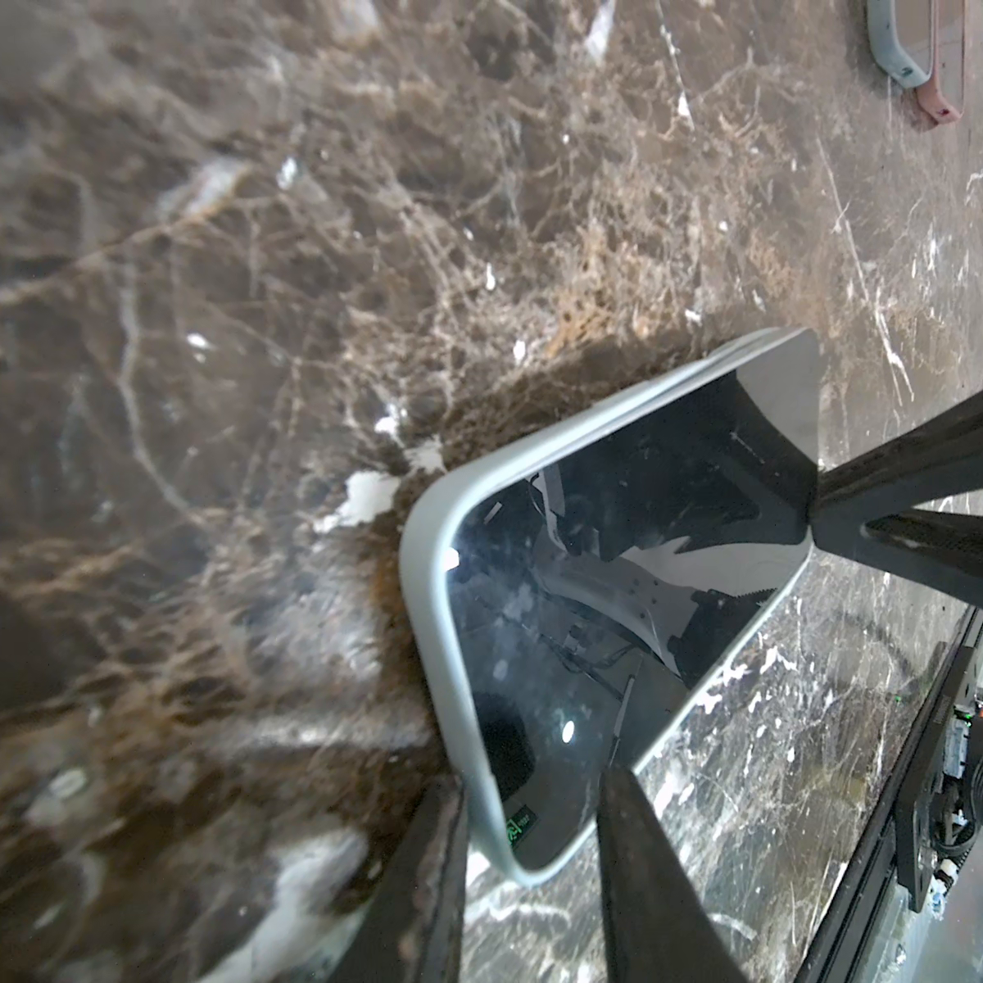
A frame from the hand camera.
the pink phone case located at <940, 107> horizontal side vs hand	Right.
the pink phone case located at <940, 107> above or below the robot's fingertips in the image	Above.
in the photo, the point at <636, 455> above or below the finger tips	Above.
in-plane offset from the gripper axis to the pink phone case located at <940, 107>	Right: 23.8 centimeters, up: 13.0 centimeters.
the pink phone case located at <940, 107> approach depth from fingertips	30.9 centimeters.
